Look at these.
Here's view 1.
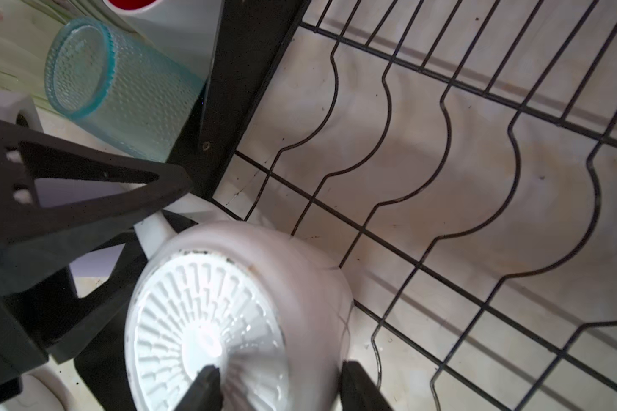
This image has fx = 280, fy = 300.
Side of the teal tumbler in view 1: left.
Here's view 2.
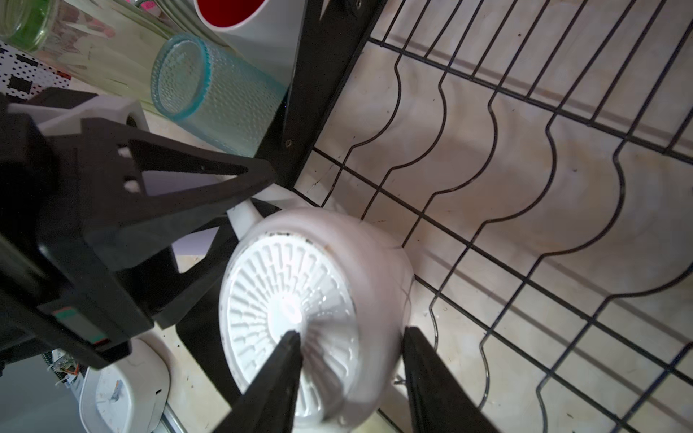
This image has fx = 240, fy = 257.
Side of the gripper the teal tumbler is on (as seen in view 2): left
